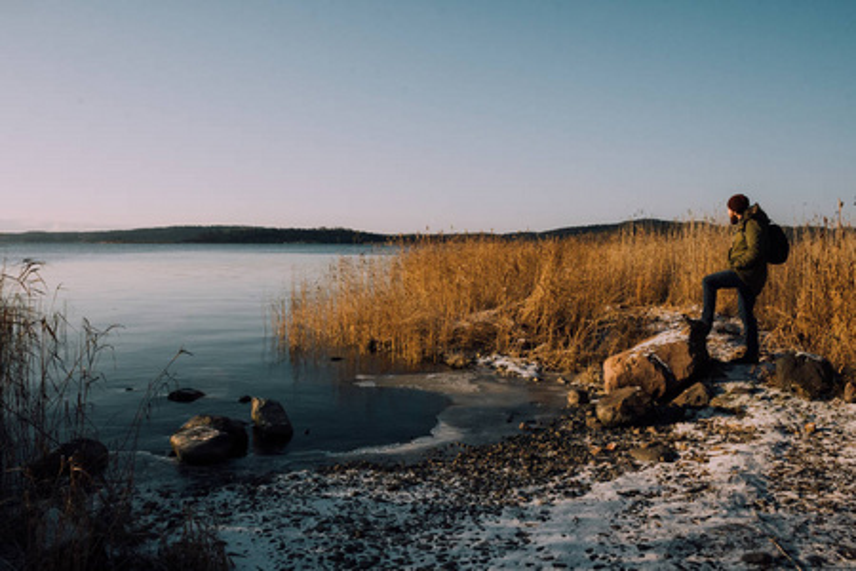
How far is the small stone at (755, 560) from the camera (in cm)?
337.7
